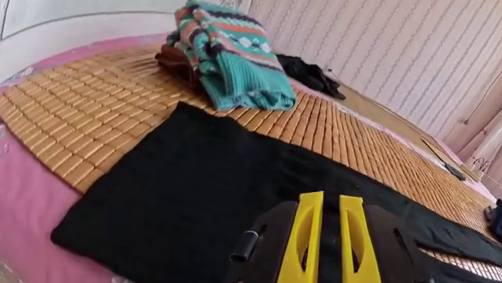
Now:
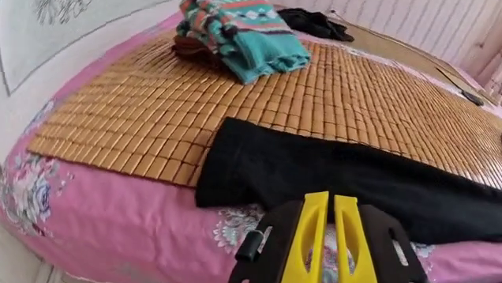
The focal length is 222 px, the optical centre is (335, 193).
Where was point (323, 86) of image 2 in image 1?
[303, 133]
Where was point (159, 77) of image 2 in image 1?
[131, 80]
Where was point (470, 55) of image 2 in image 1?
[453, 131]
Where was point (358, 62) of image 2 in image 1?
[346, 118]
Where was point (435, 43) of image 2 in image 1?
[422, 116]
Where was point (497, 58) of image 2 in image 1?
[480, 135]
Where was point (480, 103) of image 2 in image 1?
[462, 177]
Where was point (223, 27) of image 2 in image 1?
[209, 42]
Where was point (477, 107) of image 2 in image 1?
[460, 181]
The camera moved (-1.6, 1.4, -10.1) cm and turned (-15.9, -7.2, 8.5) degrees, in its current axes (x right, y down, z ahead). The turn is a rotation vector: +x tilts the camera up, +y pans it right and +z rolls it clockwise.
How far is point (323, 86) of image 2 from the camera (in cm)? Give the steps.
In image 1: (303, 133)
Lens distortion: too large to triangulate
Estimated depth: about 64.1 cm
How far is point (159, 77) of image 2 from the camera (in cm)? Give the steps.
In image 1: (131, 80)
Lens distortion: too large to triangulate
Estimated depth: about 45.4 cm
